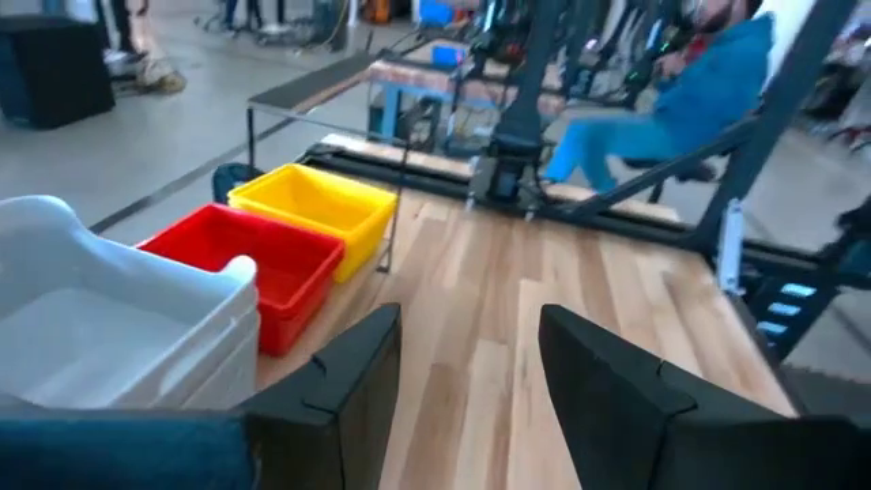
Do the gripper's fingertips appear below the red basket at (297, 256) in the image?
Yes.

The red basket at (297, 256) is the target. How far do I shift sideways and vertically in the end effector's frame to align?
Left by 16cm; down by 11cm.

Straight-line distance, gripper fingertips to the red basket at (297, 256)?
Roughly 39cm.

